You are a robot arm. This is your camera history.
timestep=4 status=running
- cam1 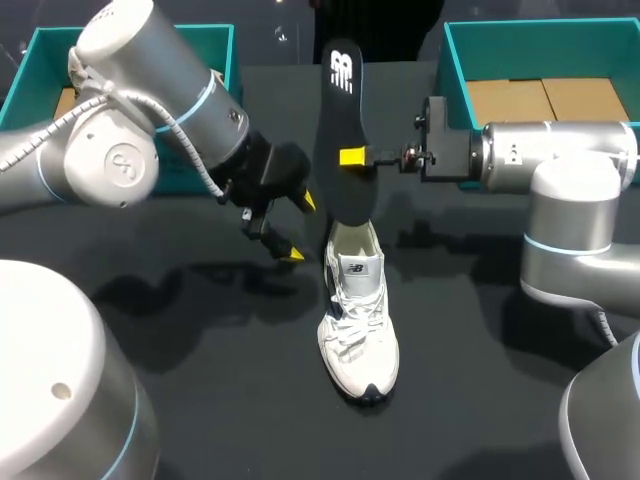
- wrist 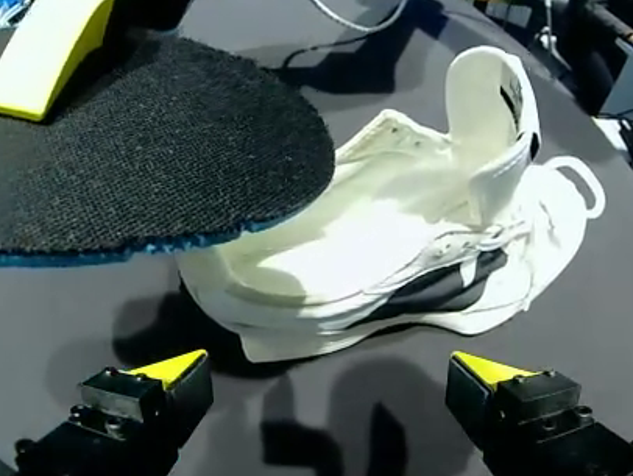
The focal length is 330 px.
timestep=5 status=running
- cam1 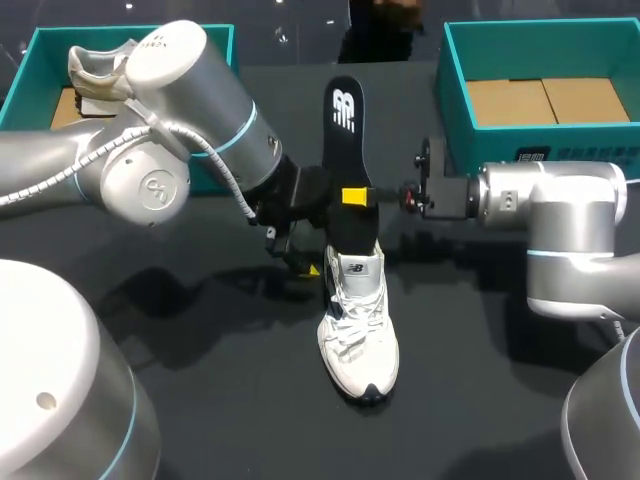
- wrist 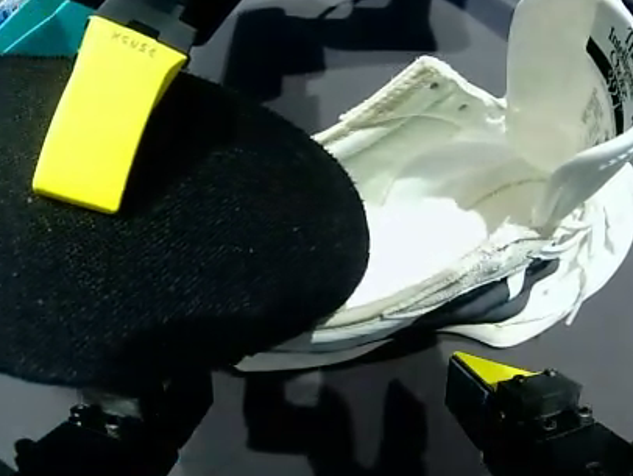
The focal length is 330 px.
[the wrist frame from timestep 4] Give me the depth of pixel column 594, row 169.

27.8cm.

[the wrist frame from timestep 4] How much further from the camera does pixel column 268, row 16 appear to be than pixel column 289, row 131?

41.0cm.

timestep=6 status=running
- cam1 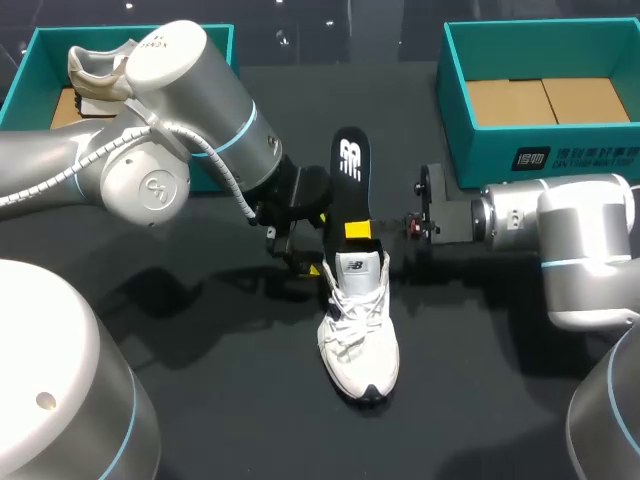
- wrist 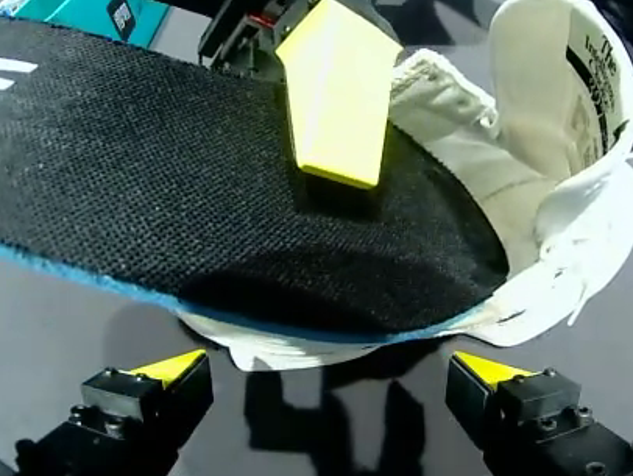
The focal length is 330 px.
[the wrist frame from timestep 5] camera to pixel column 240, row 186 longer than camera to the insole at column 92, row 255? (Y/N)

Y.

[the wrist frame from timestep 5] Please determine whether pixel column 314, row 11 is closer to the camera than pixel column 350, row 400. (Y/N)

N.

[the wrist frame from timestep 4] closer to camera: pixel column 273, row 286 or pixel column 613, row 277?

Pixel column 273, row 286.

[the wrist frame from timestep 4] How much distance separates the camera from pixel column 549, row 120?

32.1cm.

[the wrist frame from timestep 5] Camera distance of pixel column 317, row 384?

17.1cm.

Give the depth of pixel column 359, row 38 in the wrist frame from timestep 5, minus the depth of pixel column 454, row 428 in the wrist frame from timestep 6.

14.9cm.

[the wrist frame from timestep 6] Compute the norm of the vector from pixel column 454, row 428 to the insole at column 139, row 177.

18.8cm.

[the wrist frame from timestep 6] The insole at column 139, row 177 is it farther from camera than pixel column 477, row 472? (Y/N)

N.

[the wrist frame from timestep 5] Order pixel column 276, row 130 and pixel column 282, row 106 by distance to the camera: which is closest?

Pixel column 276, row 130.

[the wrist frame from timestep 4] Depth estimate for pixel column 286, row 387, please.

20.5cm.

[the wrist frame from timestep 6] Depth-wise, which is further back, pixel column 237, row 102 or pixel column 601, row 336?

Pixel column 601, row 336.

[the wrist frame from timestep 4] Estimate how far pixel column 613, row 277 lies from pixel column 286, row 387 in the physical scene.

30.4cm.

